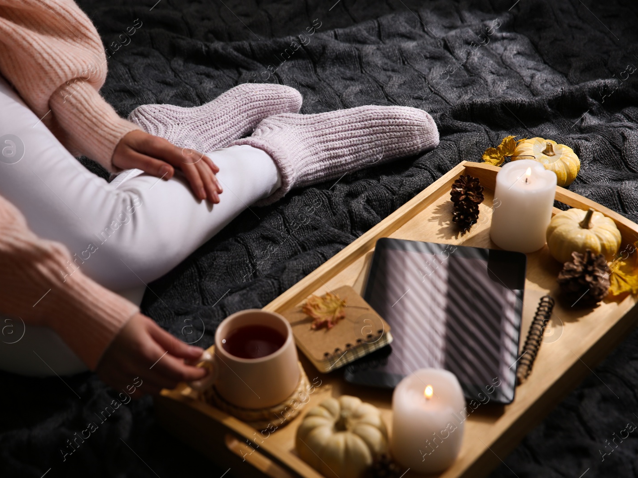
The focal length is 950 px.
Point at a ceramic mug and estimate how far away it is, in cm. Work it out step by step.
Position in the image: (252, 372)
Endpoints: (200, 390), (293, 338)
Size in pixels = √((293 − 200)² + (390 − 338)²) = 107 px
Actual size ≈ 10.2 cm
Distance from the camera = focal length × actual size ÷ size in pixels = 950 × 10.2 ÷ 107 = 90.6 cm
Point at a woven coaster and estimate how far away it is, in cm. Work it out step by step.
Position in the image: (268, 413)
Endpoints: (201, 399), (308, 401)
Size in pixels = √((308 − 201)² + (401 − 399)²) = 107 px
Actual size ≈ 10.4 cm
Distance from the camera = focal length × actual size ÷ size in pixels = 950 × 10.4 ÷ 107 = 92.3 cm
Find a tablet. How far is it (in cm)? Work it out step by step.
Position in the image: (446, 315)
Endpoints: (366, 288), (518, 340)
Size in pixels = √((518 − 366)² + (340 − 288)²) = 161 px
Actual size ≈ 16.9 cm
Distance from the camera = focal length × actual size ÷ size in pixels = 950 × 16.9 ÷ 161 = 99.7 cm
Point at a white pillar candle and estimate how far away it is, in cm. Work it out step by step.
Position in the image: (427, 420)
Endpoints: (422, 472), (432, 368)
Size in pixels = √((432 − 422)² + (472 − 368)²) = 104 px
Actual size ≈ 9.3 cm
Distance from the camera = focal length × actual size ÷ size in pixels = 950 × 9.3 ÷ 104 = 85.0 cm
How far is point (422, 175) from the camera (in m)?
1.303
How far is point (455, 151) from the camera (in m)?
1.349
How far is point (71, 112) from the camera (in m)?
1.135
